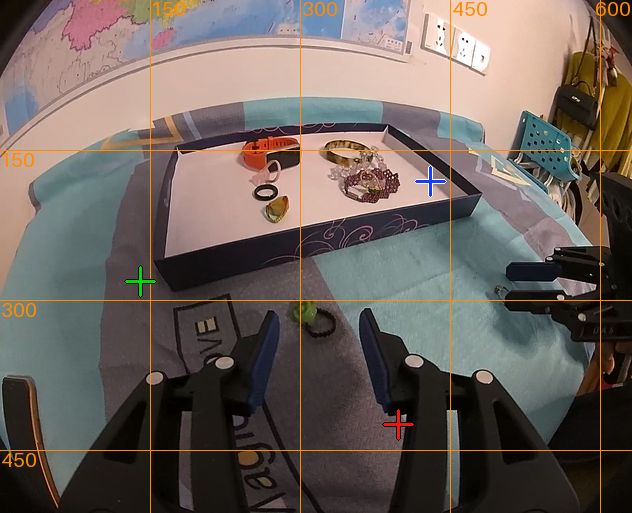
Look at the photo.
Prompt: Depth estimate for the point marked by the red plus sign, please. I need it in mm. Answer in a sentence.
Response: Seen from the camera, the point marked by the red plus sign lies at a depth of 101 mm.

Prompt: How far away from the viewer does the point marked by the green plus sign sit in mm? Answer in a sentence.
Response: The point marked by the green plus sign has a depth from the camera of 142 mm.

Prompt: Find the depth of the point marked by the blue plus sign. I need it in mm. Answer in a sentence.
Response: Seen from the camera, the point marked by the blue plus sign lies at a depth of 270 mm.

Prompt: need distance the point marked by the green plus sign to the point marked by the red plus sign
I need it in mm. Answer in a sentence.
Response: A straight line from the point marked by the green plus sign to the point marked by the red plus sign would be 192 mm long.

